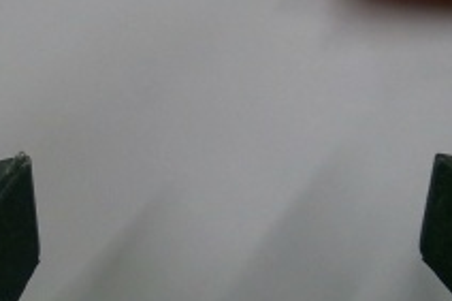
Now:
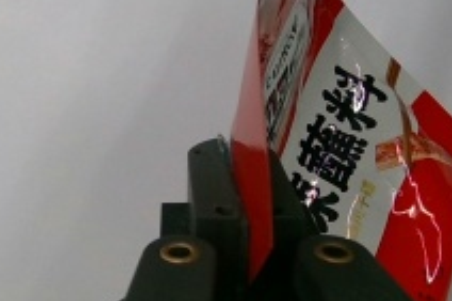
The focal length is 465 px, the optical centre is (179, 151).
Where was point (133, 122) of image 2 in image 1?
out of view
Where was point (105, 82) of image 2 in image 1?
out of view
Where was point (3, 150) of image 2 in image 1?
out of view
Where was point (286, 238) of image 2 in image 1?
on the gripper
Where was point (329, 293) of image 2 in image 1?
on the gripper
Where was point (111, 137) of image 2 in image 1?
out of view
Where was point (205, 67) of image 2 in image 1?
out of view
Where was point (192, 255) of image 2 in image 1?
on the gripper
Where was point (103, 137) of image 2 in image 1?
out of view
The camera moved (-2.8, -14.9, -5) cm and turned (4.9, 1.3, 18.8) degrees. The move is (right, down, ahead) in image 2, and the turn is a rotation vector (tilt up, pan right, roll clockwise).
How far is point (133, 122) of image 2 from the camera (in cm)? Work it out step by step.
In image 1: out of view, so can't triangulate
Depth by eye ≈ 30.9 cm
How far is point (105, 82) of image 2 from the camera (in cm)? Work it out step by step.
In image 1: out of view, so can't triangulate
Depth by eye ≈ 33.3 cm
